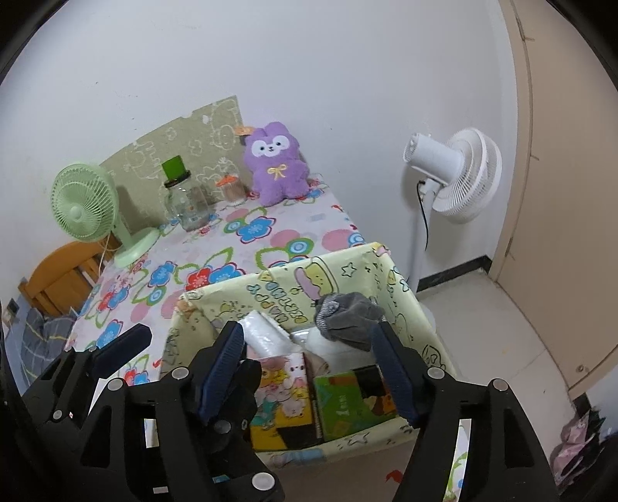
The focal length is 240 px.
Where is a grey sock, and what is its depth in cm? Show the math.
Pixel: (348, 313)
Endpoints: (340, 342), (356, 292)
Size in pixels = sqrt((356 - 340)**2 + (342 - 292)**2) = 52 px
Physical size ~ 4.2 cm
Depth = focal length * physical size / size in pixels = 240 * 4.2 / 52 = 19.4 cm
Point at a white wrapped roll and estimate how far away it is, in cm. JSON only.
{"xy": [267, 328], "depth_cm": 20.6}
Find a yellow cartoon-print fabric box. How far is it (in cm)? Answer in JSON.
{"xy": [270, 276], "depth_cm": 20.5}
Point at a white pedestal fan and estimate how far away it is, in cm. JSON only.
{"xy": [456, 173], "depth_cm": 50.5}
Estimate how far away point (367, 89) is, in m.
0.518
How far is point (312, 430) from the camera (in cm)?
13.7
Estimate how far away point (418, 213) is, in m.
0.811
